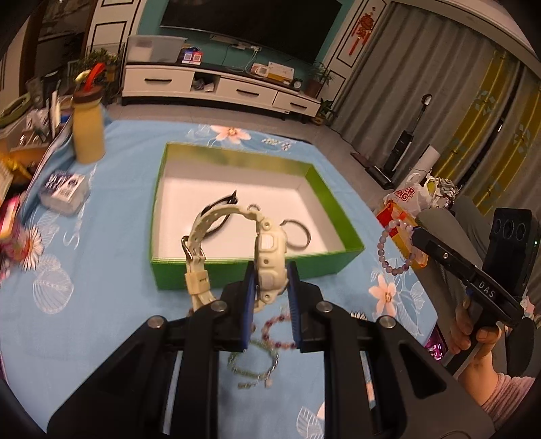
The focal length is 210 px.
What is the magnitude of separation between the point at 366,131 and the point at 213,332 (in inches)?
107.82

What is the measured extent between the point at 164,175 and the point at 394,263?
1.621 feet

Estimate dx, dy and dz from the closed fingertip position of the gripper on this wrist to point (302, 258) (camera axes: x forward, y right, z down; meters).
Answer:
(0.097, 0.036, 0.015)

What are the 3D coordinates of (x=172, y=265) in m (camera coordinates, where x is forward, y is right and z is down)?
(0.168, -0.089, 0.047)

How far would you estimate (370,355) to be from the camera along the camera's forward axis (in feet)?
0.199

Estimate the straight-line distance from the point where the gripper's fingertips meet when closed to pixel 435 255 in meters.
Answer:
0.152

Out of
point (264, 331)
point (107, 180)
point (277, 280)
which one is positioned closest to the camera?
point (277, 280)

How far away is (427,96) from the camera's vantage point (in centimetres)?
127.5

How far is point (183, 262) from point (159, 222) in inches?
4.56

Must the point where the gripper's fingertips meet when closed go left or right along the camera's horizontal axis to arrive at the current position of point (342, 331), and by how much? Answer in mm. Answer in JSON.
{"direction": "right", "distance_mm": 26}

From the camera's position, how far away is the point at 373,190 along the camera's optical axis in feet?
5.853

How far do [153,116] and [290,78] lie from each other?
1512mm

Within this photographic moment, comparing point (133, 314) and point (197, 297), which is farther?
point (133, 314)

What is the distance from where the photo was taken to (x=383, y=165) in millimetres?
2125

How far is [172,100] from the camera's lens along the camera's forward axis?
1.493m

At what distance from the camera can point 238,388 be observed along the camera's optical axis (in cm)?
16.0

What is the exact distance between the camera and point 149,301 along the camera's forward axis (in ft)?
0.625

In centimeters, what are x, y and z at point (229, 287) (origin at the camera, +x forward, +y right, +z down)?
(9.5, -2.0, 3.6)

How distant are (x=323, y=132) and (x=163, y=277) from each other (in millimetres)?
2607

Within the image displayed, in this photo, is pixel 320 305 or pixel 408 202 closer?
pixel 320 305

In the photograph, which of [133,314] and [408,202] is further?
[408,202]

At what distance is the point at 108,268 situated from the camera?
0.189 m

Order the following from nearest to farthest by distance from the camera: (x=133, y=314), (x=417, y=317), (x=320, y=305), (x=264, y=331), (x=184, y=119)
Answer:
1. (x=320, y=305)
2. (x=133, y=314)
3. (x=264, y=331)
4. (x=417, y=317)
5. (x=184, y=119)

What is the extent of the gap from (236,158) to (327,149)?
75.09 inches

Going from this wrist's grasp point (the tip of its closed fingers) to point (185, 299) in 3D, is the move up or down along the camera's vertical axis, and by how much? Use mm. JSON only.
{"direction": "down", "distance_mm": 64}

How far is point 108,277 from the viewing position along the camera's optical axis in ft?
0.601

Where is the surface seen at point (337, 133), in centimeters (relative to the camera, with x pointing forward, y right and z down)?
(265.9, 94.0, -112.5)
